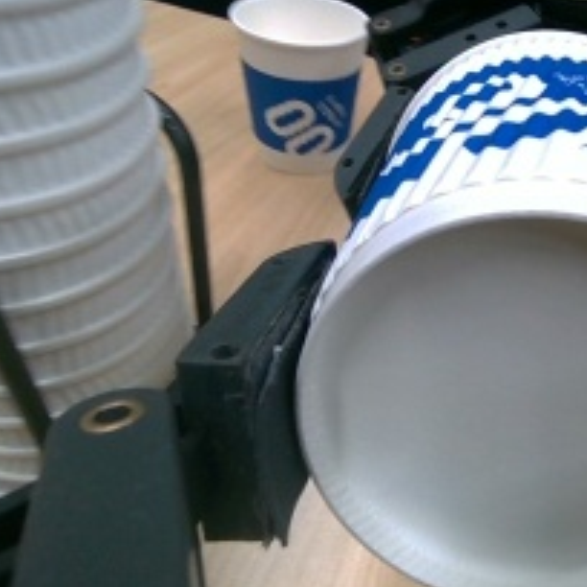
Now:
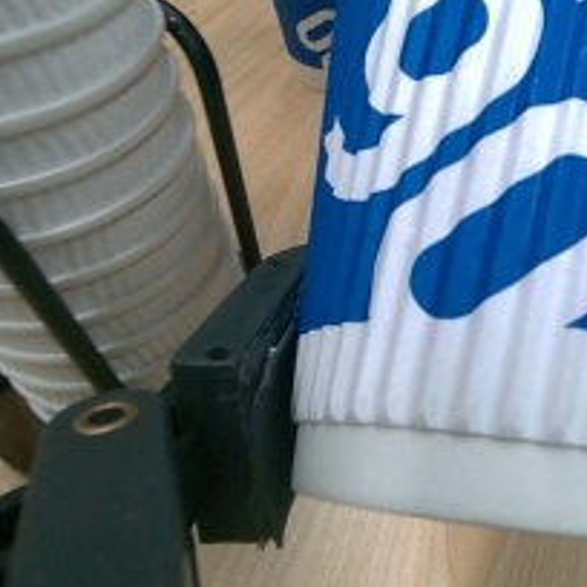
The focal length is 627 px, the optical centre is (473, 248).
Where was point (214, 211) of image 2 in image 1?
[178, 288]
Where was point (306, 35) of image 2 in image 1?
[273, 121]
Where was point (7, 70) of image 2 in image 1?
[20, 160]
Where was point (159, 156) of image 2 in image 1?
[139, 238]
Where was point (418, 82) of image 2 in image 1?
moved
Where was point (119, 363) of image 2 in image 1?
hidden
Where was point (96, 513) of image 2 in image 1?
on the gripper
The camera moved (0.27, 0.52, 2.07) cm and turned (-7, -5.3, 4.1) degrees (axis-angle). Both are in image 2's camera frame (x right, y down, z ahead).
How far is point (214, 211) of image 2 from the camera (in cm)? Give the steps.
Match in image 1: (178, 288)
Lens distortion: small
Without the rotation = (178, 288) rotated by (7, 5.3, -4.1) degrees = (247, 229)
Disparity in x = 247 - 214 = 33 px
Pixels from centre = 247 - 473 = -226 px
Depth = (focal length · move right - pixels from centre · move ahead) / disparity = (627 · 0.27 - (-226) · 2.07) / 33 = (169.29 - (-467.82)) / 33 = 637.11 / 33 = 19.3 cm
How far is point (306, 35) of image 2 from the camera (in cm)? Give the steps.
Match in image 1: (273, 121)
Lens distortion: small
Without the rotation = (273, 121) rotated by (7, 5.3, -4.1) degrees = (319, 56)
Disparity in y = 56 - 35 = 21 px
Pixels from centre = 56 - 248 = -192 px
Depth = (focal length · move down - pixels from centre · move ahead) / disparity = (627 · 0.52 - (-192) · 2.07) / 21 = (326.04 - (-397.44)) / 21 = 723.48 / 21 = 34.5 cm
